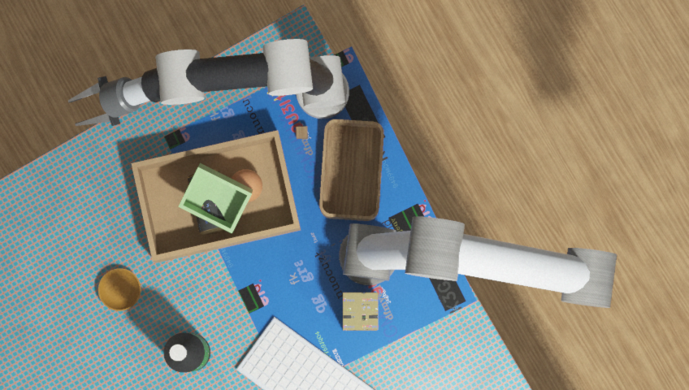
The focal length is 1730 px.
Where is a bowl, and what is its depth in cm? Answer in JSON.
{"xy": [119, 289], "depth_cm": 350.2}
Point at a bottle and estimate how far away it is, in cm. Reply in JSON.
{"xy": [187, 353], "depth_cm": 322.7}
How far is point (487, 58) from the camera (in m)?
4.46
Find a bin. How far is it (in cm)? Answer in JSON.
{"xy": [351, 170], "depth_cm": 352.4}
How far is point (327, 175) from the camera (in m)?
3.52
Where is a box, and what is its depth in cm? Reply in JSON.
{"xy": [360, 311], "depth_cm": 331.2}
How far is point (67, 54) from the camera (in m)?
4.46
